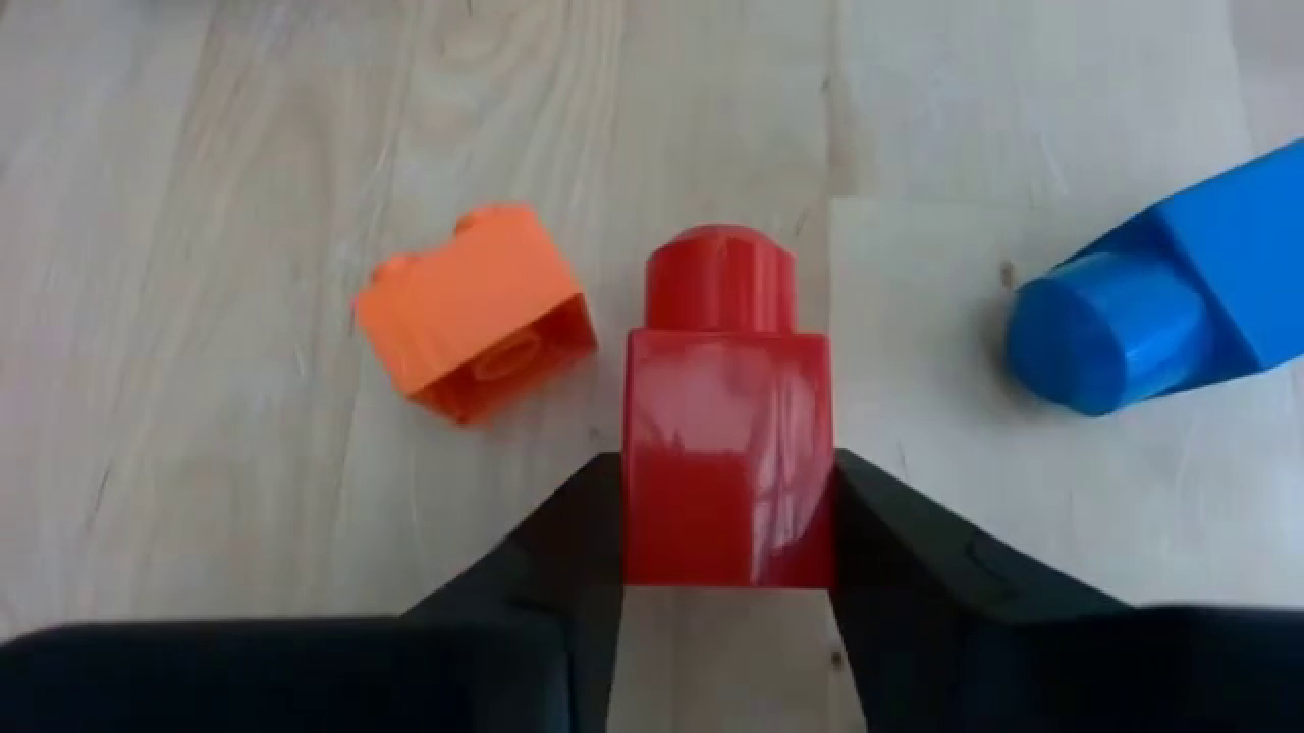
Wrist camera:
If the small red block at [728, 416] were turned to face the blue block at [1142, 306], would it be facing to the right or left in the photo? right
If the image were mirrored left-to-right, which side would the small red block at [728, 416] be on relative to the blue block at [1142, 306], right or left? right
If this picture were rotated 90 degrees counterclockwise, which of the small red block at [728, 416] or the blue block at [1142, 306] would be further left? the blue block
